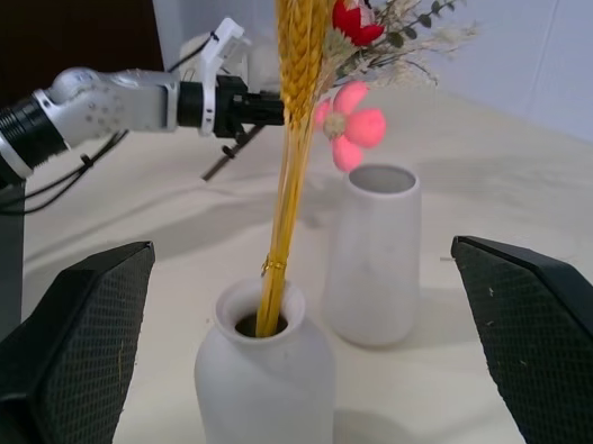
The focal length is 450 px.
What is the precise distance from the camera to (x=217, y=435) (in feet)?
0.74

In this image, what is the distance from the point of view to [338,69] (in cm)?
20.8

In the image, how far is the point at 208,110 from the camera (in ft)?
1.38

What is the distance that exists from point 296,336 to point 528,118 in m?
0.68

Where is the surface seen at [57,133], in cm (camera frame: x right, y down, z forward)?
(-20.9, -7.8, 37.3)

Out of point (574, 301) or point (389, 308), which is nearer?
point (574, 301)

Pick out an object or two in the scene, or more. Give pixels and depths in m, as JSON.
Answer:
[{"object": "shorter vase", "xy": [264, 397], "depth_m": 0.212}]

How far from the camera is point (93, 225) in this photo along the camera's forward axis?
19.93 inches

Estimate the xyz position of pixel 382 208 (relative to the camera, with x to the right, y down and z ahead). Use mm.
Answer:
(56, -9, 297)

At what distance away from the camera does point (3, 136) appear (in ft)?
1.16

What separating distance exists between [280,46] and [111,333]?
0.17m

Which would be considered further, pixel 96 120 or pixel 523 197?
pixel 523 197

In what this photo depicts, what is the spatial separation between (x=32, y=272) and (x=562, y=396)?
488mm

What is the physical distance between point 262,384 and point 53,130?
0.979 feet

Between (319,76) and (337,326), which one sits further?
(337,326)

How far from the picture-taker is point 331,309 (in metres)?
0.36

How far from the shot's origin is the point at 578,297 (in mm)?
71

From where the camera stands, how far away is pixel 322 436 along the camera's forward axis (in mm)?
235
